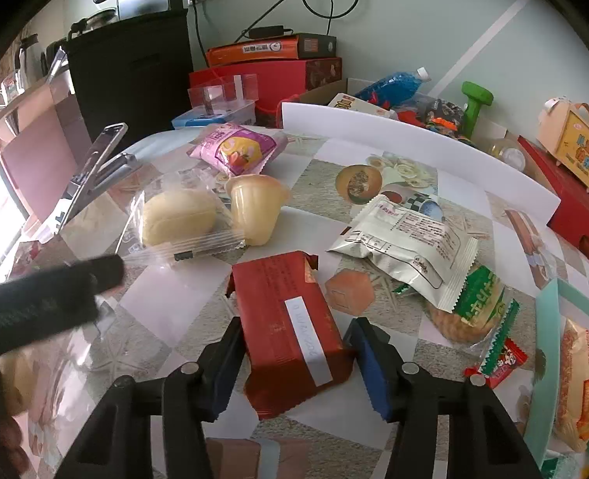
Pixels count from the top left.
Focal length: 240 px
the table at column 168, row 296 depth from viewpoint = 13.5 cm.
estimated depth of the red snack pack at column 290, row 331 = 9.5 cm.
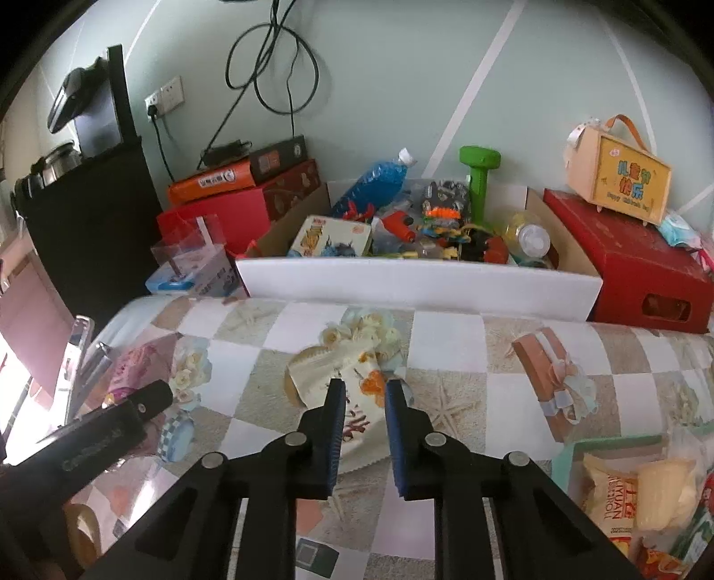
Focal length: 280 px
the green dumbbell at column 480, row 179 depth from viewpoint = 39.8 cm.
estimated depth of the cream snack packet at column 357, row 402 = 17.0 cm.
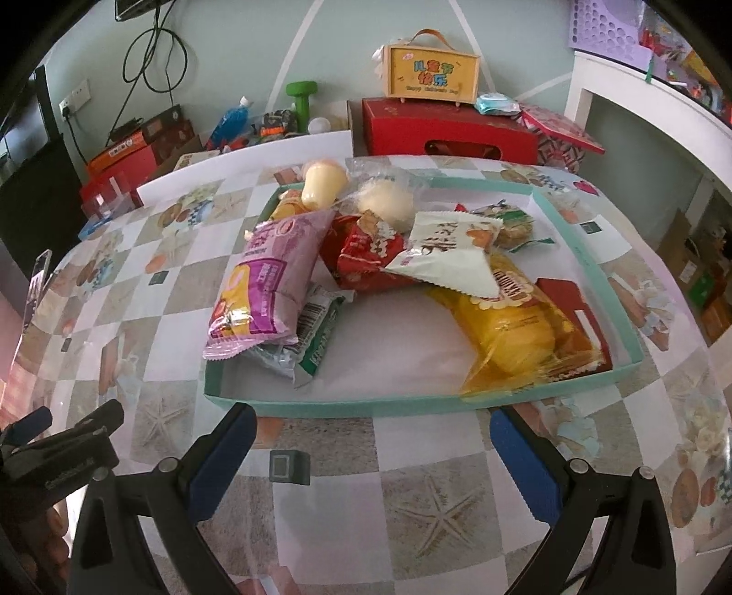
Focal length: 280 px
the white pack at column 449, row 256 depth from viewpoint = 14.6 cm.
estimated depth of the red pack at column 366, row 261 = 16.4 cm.
